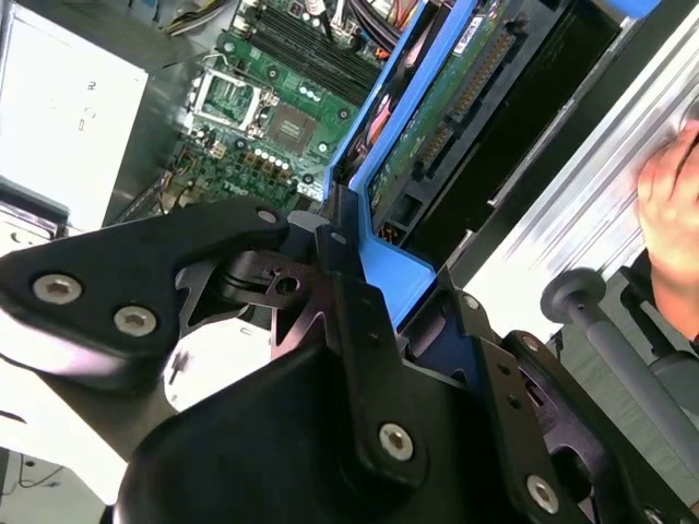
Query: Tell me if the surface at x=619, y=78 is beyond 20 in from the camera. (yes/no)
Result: No
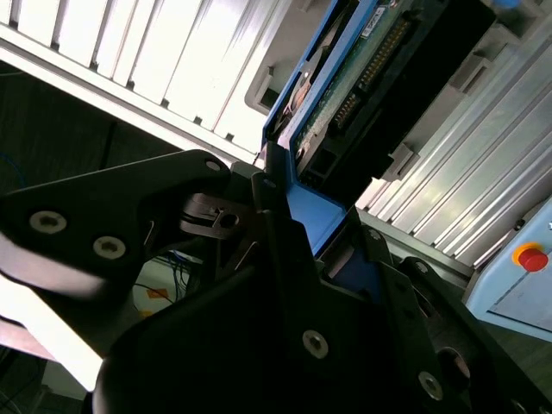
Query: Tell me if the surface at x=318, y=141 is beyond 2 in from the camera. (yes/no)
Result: Yes
